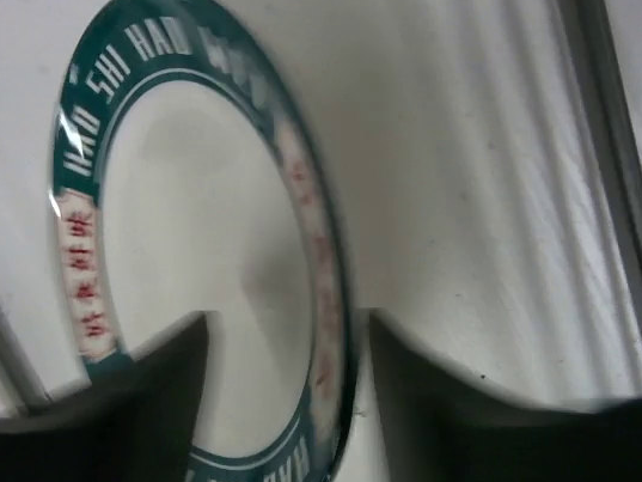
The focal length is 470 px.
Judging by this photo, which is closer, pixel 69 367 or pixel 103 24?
pixel 103 24

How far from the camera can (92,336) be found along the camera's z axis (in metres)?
0.230

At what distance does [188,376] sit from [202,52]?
0.114m

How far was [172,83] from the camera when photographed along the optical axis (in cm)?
18.0

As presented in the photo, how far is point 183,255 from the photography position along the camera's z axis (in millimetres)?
206

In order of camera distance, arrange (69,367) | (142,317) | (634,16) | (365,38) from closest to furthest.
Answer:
(634,16) < (365,38) < (142,317) < (69,367)

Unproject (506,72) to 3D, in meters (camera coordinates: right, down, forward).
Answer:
(0.061, -0.056, 0.160)

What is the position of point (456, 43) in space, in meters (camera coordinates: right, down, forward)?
(0.046, -0.067, 0.163)

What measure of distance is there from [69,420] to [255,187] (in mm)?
133

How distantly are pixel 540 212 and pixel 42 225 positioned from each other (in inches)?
8.98

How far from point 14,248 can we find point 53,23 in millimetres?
118

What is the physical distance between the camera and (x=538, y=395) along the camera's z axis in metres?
0.179

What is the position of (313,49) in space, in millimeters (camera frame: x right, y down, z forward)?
(-3, -71, 178)

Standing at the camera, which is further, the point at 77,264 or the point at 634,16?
the point at 77,264

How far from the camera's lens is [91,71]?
0.187 m

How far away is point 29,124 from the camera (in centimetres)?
22.6

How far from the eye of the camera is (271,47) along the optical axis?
0.597 feet

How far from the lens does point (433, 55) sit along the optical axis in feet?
0.544

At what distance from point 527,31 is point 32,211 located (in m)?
0.234

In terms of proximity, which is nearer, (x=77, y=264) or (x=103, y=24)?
(x=103, y=24)

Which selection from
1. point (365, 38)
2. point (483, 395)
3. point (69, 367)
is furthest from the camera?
point (69, 367)

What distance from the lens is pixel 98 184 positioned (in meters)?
0.212

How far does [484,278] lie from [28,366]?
25.7cm
